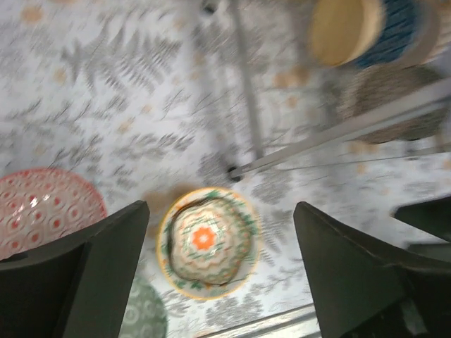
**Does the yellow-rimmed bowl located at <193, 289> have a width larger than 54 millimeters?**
Yes

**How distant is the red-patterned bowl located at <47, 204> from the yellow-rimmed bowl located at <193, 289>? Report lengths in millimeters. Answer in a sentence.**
The distance separating the yellow-rimmed bowl located at <193, 289> and the red-patterned bowl located at <47, 204> is roughly 187 millimeters.

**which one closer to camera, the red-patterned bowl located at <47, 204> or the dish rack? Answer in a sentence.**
Checking the red-patterned bowl located at <47, 204> against the dish rack, the one with less depth is the dish rack.

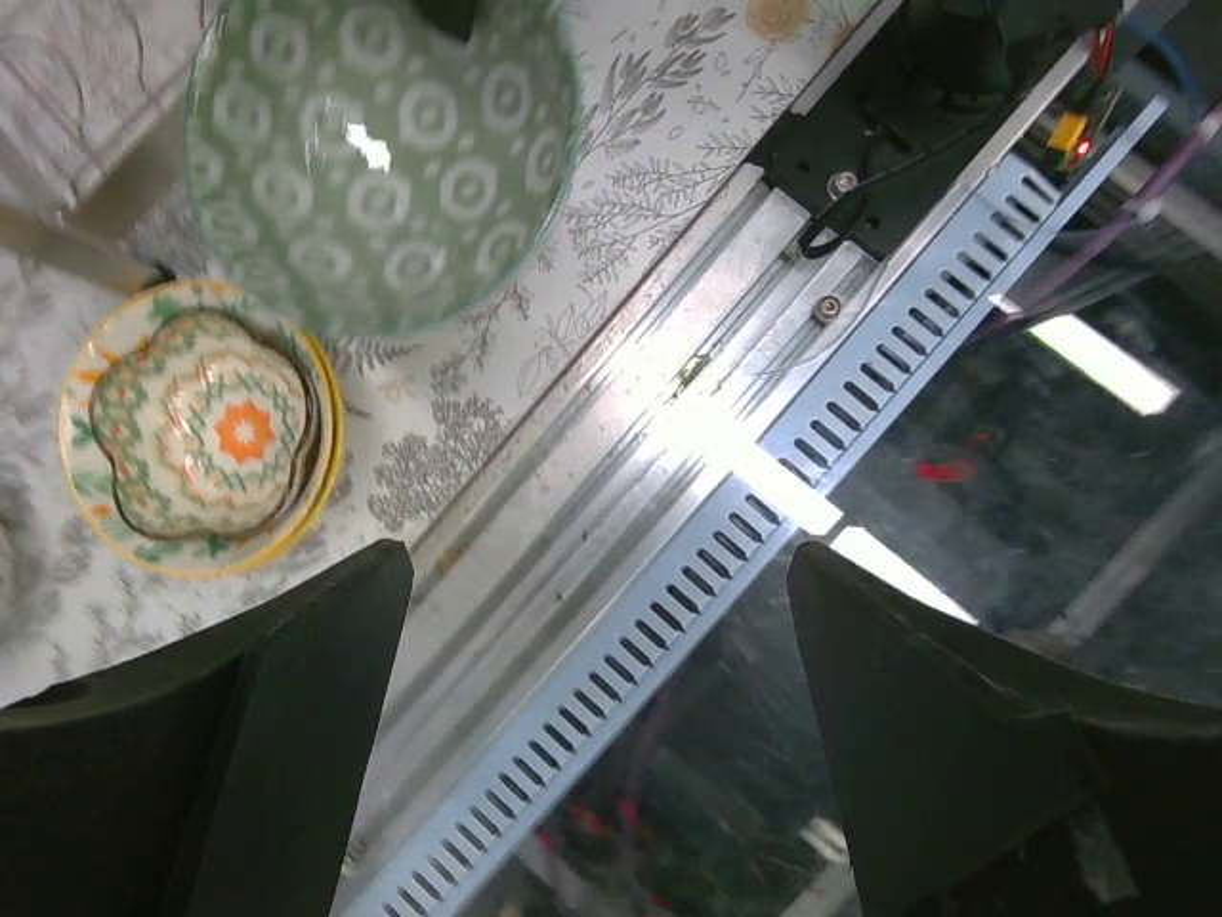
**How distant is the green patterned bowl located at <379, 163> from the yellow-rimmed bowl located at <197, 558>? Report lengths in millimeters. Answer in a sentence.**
The distance separating the yellow-rimmed bowl located at <197, 558> and the green patterned bowl located at <379, 163> is roughly 180 millimeters.

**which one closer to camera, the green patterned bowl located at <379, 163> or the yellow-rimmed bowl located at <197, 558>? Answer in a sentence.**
Checking the green patterned bowl located at <379, 163> against the yellow-rimmed bowl located at <197, 558>, the one with less depth is the green patterned bowl.

